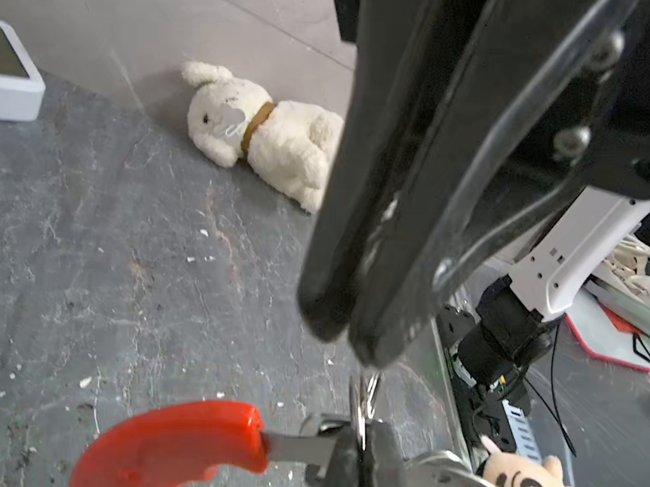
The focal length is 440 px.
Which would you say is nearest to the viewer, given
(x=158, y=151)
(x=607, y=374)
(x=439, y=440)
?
(x=439, y=440)

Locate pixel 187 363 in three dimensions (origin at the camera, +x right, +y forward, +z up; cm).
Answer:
(-12.2, 42.0, -10.0)

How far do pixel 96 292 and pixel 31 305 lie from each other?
0.05 metres

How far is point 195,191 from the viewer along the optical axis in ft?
1.94

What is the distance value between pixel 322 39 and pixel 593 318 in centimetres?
72.2

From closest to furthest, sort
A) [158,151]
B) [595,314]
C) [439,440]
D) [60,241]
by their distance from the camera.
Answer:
[60,241] → [439,440] → [158,151] → [595,314]

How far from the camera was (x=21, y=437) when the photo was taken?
331mm

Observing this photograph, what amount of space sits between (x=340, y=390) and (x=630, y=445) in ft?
1.55

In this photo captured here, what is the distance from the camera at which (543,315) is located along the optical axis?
44.4cm

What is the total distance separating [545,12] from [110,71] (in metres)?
0.74

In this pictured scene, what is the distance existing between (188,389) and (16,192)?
260mm

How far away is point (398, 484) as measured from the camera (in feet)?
0.26

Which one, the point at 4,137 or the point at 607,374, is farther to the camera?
the point at 607,374

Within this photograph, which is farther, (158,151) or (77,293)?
(158,151)

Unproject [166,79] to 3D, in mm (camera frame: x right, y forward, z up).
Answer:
(-239, 681, 239)

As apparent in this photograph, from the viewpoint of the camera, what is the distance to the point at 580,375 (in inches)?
27.16

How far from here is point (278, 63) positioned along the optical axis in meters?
0.66

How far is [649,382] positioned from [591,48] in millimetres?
945

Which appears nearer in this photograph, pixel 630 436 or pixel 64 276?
pixel 64 276

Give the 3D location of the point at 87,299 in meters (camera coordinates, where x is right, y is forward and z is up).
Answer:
(-0.211, 0.420, -0.044)

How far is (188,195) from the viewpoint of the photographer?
0.58 metres

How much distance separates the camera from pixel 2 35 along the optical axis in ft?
1.81

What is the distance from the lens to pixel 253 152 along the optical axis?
24.94 inches
